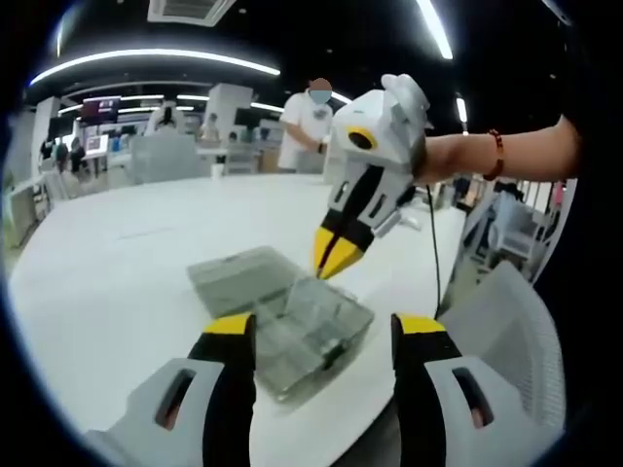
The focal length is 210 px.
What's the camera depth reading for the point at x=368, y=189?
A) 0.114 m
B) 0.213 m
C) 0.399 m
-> B) 0.213 m
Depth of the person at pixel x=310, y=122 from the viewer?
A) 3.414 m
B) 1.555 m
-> B) 1.555 m
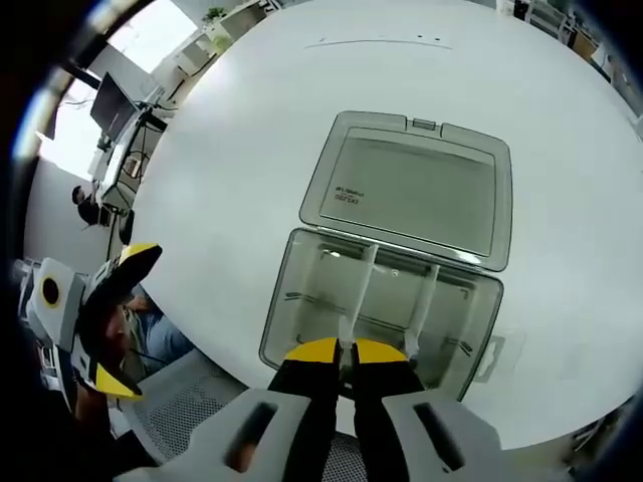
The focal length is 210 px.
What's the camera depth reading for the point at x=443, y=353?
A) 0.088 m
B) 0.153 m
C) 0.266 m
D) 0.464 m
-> B) 0.153 m
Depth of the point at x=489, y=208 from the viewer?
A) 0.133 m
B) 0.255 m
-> A) 0.133 m
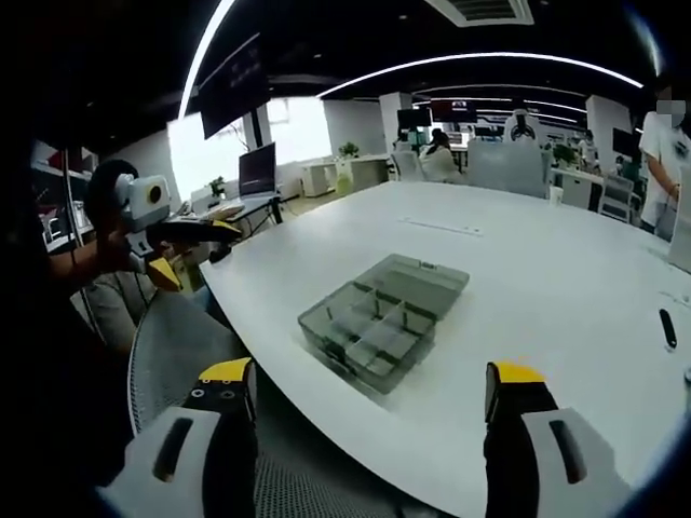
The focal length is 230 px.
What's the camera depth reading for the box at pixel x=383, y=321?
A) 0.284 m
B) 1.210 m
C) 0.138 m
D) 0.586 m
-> A) 0.284 m
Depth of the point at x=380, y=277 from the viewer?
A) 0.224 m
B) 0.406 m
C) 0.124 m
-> B) 0.406 m
